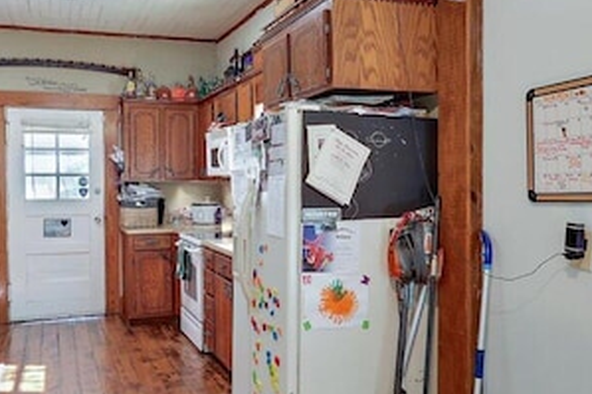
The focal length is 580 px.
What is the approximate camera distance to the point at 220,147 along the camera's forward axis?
486 cm

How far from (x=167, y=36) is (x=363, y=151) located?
13.4 ft

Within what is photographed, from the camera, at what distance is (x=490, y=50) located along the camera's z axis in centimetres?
235

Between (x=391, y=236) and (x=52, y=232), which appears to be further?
(x=52, y=232)

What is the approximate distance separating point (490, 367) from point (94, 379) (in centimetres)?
267

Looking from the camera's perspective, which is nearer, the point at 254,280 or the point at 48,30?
the point at 254,280

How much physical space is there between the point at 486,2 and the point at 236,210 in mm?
1542

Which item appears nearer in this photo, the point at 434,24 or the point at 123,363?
the point at 434,24

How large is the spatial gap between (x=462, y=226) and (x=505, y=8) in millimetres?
869

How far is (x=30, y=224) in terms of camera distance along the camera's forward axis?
558cm

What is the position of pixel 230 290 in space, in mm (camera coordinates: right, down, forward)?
(-425, 600, 3777)

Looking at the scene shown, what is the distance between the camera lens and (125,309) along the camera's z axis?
5392 mm

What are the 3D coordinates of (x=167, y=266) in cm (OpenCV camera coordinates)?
(-119, 64, 535)

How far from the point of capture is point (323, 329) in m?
2.50

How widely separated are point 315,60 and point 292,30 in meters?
0.38

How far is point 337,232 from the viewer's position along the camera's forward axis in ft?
8.14

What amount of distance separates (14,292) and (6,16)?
2547mm

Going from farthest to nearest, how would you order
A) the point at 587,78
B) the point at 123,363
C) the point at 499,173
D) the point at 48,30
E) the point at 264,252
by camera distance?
the point at 48,30 > the point at 123,363 > the point at 264,252 > the point at 499,173 > the point at 587,78

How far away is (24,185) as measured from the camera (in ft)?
18.2

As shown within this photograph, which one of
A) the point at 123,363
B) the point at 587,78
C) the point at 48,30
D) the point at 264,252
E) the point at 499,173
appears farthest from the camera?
the point at 48,30

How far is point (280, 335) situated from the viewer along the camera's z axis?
100 inches

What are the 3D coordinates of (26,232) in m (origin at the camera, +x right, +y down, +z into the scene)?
(-2.60, 0.34, 5.56)

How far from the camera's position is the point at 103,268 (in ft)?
19.1
